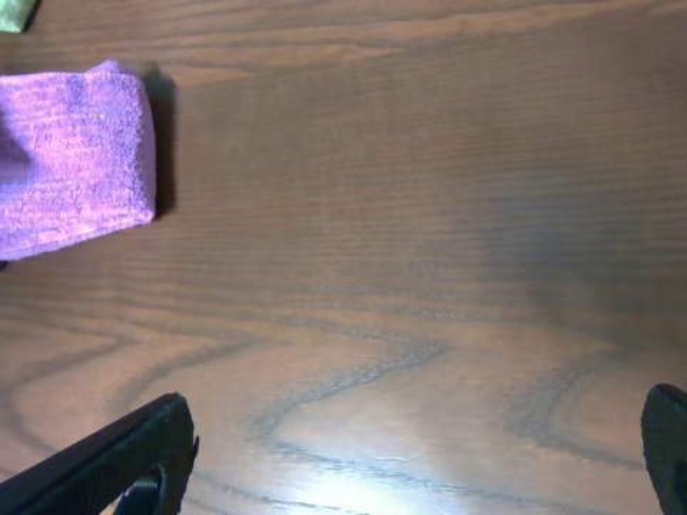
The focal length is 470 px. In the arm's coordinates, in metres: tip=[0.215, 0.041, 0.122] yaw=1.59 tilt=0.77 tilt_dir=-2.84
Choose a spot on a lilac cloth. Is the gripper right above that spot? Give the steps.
Lilac cloth: pixel (53, 129)
Spot straight below the gripper: (480, 411)
Offset right in the picture ~ -0.254 m
Offset up in the picture ~ 0.166 m
Picture right, in the arm's axes = (cos(yaw), sin(yaw)) = (cos(1.59), sin(1.59)) = (-0.019, 1.000)
Picture up, in the arm's axes = (-sin(yaw), cos(yaw)) = (-1.000, -0.019)
Move = offset right * picture right + offset up * picture up = -0.254 * (-0.019, 1.000) + 0.166 * (-1.000, -0.019) = (-0.161, -0.257) m
New position = tip + move = (0.215, 0.041) + (-0.161, -0.257) = (0.054, -0.216) m
Length of the move = sqrt((-0.161)**2 + (-0.257)**2) = 0.303 m
Lined up (within 0.02 m)? 0.303 >= 0.02, so no
